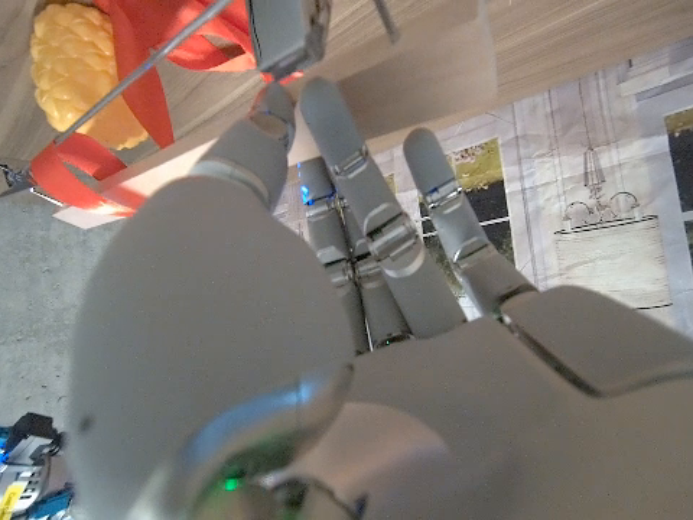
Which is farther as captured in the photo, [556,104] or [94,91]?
[556,104]

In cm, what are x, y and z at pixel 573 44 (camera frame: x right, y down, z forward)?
(27.5, -24.1, 41.0)

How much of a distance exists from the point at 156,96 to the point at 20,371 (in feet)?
2.323

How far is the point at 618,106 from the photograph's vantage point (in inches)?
18.49

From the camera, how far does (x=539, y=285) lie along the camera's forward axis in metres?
0.514

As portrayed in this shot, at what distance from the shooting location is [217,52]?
31.9cm

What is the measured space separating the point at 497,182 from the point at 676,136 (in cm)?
20.9

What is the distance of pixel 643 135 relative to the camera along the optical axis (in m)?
0.454

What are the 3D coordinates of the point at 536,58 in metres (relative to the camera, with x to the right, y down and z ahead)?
(0.242, -0.236, 0.429)

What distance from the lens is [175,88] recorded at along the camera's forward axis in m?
0.380

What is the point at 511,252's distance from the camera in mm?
537

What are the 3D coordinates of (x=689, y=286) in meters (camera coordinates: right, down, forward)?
(0.429, 0.032, 0.422)

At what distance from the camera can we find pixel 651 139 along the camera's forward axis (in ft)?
1.472

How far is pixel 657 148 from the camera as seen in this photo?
0.445 metres

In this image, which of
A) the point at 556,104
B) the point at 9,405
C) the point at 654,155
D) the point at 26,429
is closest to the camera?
the point at 26,429

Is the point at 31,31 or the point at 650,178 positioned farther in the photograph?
the point at 650,178

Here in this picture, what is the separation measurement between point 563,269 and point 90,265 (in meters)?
0.998

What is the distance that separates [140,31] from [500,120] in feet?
1.677

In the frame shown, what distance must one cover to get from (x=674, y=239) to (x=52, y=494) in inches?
28.41

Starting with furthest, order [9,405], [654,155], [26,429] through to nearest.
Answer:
1. [9,405]
2. [654,155]
3. [26,429]

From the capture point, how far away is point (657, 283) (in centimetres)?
43.9

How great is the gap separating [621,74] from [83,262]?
1.090m

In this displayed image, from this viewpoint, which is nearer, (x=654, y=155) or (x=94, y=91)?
(x=94, y=91)
